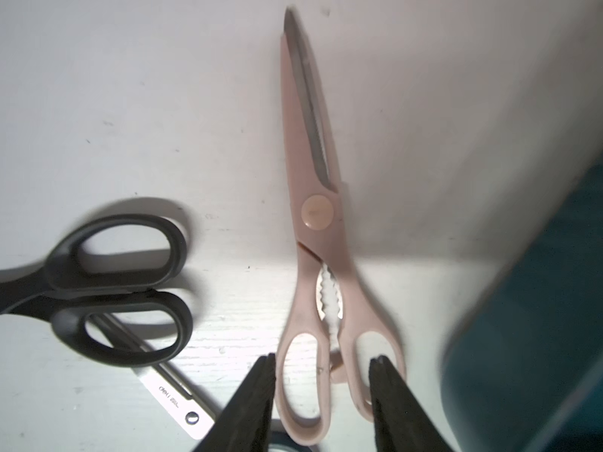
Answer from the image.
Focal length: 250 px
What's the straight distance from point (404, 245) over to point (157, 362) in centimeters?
approx. 14.2 centimeters
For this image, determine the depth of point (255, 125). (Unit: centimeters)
approx. 12.5 centimeters
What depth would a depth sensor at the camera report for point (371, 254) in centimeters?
approx. 13.5 centimeters
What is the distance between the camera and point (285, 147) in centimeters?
approx. 12.3 centimeters
